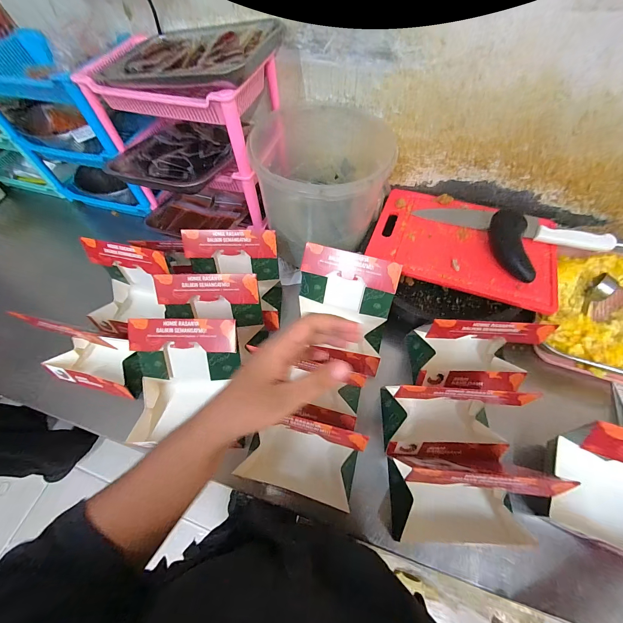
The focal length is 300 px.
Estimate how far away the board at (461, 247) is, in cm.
60.9
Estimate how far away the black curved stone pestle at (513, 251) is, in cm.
55.8
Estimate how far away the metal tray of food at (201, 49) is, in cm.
52.1
